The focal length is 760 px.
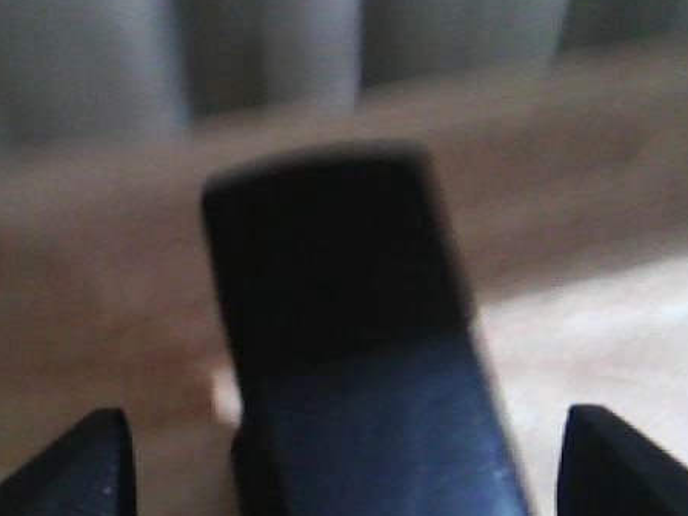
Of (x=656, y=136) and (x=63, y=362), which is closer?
(x=63, y=362)

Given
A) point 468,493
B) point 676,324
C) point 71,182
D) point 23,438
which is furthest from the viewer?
point 71,182

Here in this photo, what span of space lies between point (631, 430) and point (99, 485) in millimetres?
81

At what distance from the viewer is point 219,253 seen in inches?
5.04

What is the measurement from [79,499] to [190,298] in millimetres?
104

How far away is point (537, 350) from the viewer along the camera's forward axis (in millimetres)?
199

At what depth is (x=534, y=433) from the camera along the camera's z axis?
184mm

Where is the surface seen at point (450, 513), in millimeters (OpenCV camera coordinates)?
(14, 34, 101)

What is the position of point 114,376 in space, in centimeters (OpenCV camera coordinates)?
(-5.8, 3.0, 19.2)

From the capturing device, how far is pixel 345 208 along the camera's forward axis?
122 mm

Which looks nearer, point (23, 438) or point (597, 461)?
point (597, 461)

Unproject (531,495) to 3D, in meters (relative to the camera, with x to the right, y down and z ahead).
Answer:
(0.043, 0.055, 0.175)

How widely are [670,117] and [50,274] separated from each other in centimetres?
20.3

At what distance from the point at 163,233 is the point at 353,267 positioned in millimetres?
119

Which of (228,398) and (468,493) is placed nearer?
(468,493)

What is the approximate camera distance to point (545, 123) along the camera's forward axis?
0.254m

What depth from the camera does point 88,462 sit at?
109 mm

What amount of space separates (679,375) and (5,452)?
0.167m

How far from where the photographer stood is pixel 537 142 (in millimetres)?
248

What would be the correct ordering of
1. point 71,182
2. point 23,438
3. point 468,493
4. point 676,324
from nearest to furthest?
point 468,493, point 23,438, point 676,324, point 71,182

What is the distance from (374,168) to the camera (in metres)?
0.126

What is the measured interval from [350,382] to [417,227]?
0.028 meters

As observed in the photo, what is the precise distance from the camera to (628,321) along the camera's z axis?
205 mm
